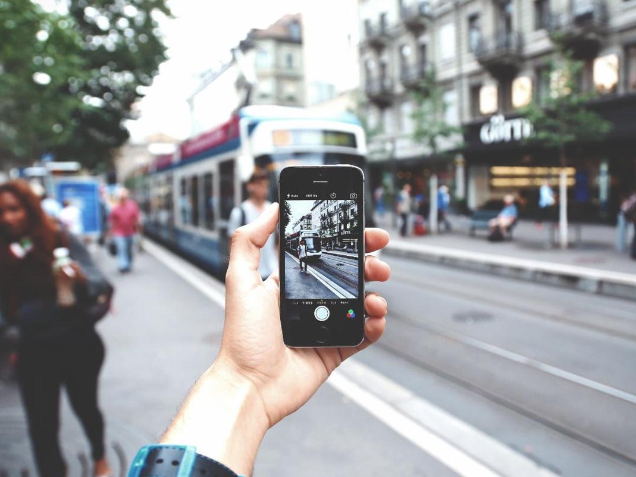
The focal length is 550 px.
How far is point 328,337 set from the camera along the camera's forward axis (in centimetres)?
140

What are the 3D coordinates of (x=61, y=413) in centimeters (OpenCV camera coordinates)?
(-224, 153, 483)

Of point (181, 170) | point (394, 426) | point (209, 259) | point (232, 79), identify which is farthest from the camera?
point (181, 170)

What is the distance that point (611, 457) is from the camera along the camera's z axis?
146 inches

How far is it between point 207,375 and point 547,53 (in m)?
15.3

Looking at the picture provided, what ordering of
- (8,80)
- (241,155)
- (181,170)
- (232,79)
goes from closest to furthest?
(232,79) → (241,155) → (181,170) → (8,80)

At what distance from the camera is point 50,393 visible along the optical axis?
3.30m

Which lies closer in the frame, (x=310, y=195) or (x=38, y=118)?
(x=310, y=195)

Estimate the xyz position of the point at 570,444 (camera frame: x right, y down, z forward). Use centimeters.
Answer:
(181, 148, 393)

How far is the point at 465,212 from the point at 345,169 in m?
22.1

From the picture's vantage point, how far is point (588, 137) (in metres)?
15.1

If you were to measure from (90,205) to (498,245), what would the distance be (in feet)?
48.6

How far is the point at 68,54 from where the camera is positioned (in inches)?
417

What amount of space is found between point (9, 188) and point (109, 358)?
11.6 ft

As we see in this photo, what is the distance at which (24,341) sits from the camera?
3.25m

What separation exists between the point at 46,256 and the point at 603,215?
2116 centimetres

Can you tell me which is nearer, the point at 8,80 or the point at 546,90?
the point at 546,90

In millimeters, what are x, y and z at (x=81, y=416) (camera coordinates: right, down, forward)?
(-1496, 1129, 3499)

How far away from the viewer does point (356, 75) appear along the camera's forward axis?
2.60m

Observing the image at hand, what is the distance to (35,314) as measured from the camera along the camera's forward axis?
128 inches

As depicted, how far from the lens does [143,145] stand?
5992cm

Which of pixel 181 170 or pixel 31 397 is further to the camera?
pixel 181 170

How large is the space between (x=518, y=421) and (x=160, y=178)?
1456 centimetres
